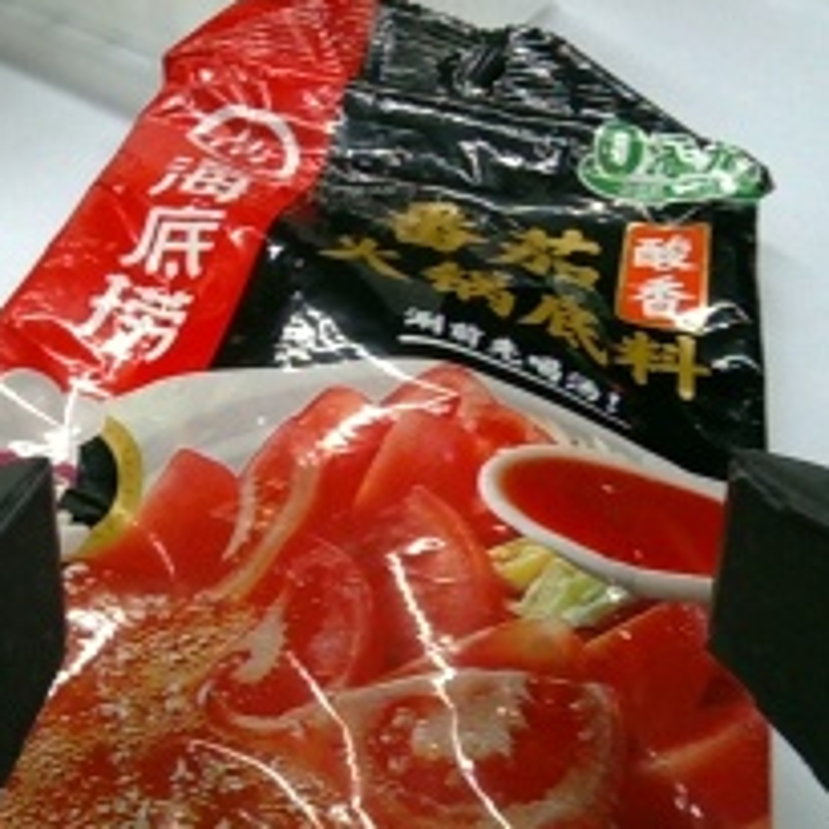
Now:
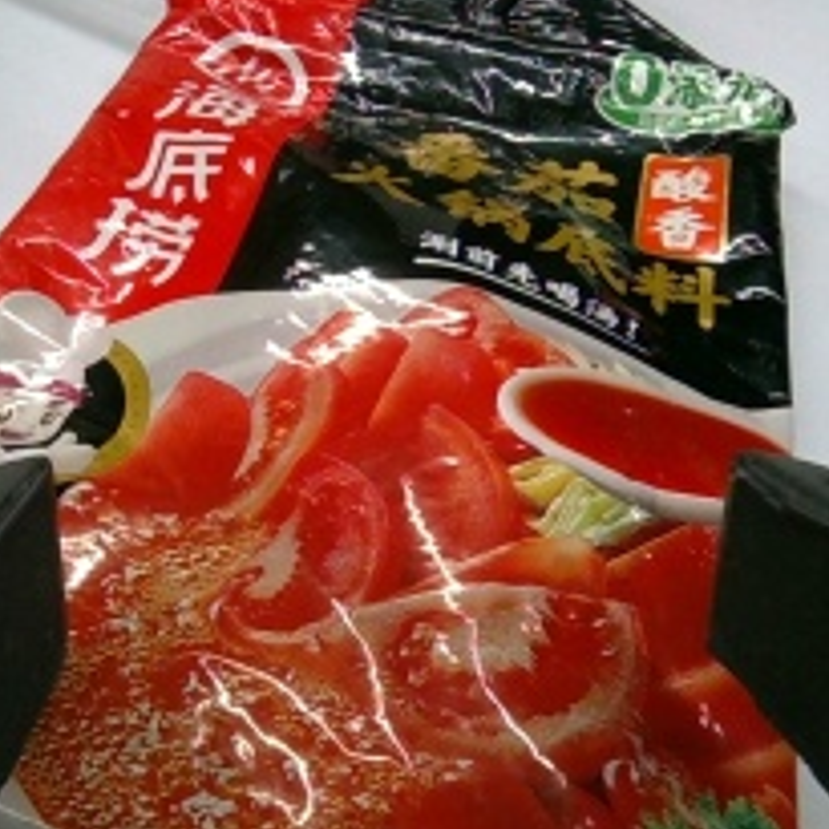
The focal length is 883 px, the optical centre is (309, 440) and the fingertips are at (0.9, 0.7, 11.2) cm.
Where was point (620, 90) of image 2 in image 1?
[603, 160]
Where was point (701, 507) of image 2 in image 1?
[678, 584]
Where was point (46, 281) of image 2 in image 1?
[42, 358]
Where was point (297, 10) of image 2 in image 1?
[288, 82]
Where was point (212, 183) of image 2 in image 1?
[204, 259]
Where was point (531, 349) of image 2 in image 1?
[512, 428]
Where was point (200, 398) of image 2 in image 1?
[191, 476]
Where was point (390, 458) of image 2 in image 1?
[374, 540]
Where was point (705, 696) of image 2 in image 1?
[682, 776]
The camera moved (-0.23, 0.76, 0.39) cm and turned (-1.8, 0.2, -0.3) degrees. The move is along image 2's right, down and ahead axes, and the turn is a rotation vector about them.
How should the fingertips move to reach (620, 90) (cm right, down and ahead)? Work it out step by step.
Same point in image 1: (603, 160)
Lens distortion: small
With the camera's turn undone = (603, 160) rotated by (1.8, -0.2, 0.3) degrees = (604, 131)
Shift in y = 131 − 90 = 41 px
Pixels from centre = 131 − 440 = -309 px
Depth = (focal length × move down − pixels from centre × move ahead) / shift = (883 × 0.76 − (-309) × 0.39) / 41 = (671.08 − (-120.51)) / 41 = 791.59 / 41 = 19.3 cm
Right of the camera = (x − centre x) × depth / focal length = (620 − 309) × 19.3 / 883 = 6.8 cm
Down from the camera = (y − centre y) × depth / focal length = (90 − 440) × 19.3 / 883 = -7.7 cm
Offset = (right, down, depth) − fingertips = (6.8, -7.7, 19.3) − (0.9, 0.7, 11.2) = (5.9, -8.4, 8.1) cm
Would closing now pinch that exact spot? no
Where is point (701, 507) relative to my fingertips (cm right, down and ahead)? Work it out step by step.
Same point in image 1: (678, 584)
Lens distortion: small
With the camera's turn undone = (678, 584) rotated by (1.8, -0.2, 0.3) degrees = (672, 557)
Shift in y = 557 − 507 = 50 px
Pixels from centre = 557 − 440 = 117 px
Depth = (focal length × move down − pixels from centre × move ahead) / shift = (883 × 0.76 − 117 × 0.39) / 50 = (671.08 − 45.63) / 50 = 625.45 / 50 = 12.5 cm
Right of the camera = (x − centre x) × depth / focal length = (701 − 309) × 12.5 / 883 = 5.5 cm
Down from the camera = (y − centre y) × depth / focal length = (507 − 440) × 12.5 / 883 = 0.9 cm
Offset = (right, down, depth) − fingertips = (5.5, 0.9, 12.5) − (0.9, 0.7, 11.2) = (4.6, 0.2, 1.3) cm
Would closing now pinch that exact spot? maybe
